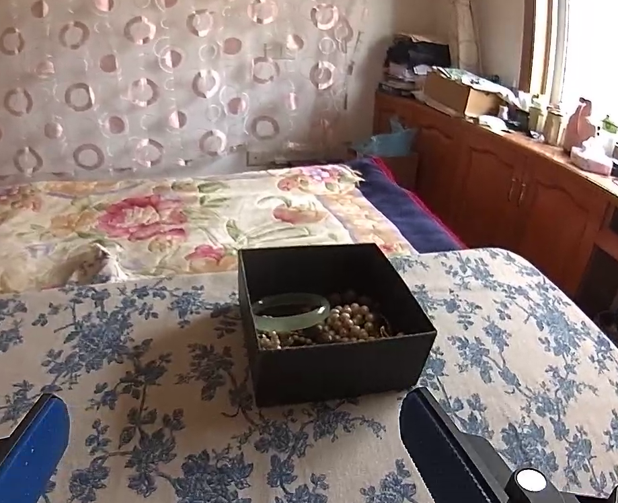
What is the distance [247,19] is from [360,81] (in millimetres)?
718

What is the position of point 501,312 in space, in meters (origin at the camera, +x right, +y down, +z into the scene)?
(0.206, 0.060, 0.403)

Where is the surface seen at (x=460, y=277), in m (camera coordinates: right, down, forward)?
(0.176, 0.027, 0.454)

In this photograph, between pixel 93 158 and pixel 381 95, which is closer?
pixel 93 158

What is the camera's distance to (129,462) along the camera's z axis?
0.718ft

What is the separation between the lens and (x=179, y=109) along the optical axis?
1.941m

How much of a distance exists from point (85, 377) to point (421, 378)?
0.874 ft

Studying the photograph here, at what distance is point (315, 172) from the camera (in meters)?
1.526

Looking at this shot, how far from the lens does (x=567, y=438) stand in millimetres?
263

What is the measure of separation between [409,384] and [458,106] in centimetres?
172.6

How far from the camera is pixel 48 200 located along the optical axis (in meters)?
1.144

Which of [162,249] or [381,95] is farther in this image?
[381,95]

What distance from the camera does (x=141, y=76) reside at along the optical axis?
1.784m

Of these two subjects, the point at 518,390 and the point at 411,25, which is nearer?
the point at 518,390

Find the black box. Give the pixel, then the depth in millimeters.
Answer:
(337, 365), 269 millimeters

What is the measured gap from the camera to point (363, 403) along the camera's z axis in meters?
0.289

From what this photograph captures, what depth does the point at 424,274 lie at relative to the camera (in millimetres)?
452

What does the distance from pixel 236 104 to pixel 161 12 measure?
62.3 cm
